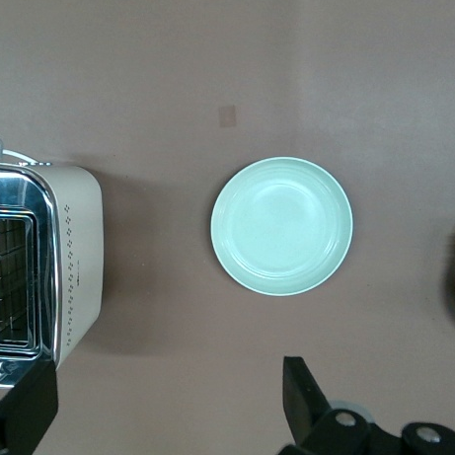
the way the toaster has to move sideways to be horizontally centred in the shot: right.
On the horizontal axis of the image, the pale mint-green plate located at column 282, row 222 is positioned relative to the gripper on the right.
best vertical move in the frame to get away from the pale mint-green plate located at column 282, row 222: down
